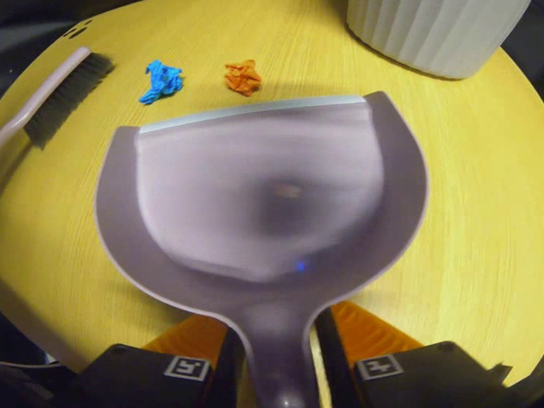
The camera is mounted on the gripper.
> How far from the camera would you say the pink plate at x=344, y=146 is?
I don't see a pink plate.
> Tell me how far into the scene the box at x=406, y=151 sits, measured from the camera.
I can't spot any box.
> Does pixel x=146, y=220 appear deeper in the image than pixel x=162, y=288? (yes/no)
yes
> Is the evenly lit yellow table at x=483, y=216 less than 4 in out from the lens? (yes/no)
no
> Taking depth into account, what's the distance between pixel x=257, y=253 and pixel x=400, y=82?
The distance from pixel x=257, y=253 to pixel x=400, y=82 is 8.4 in.
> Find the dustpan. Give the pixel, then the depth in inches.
x=264, y=193, 6.4 in
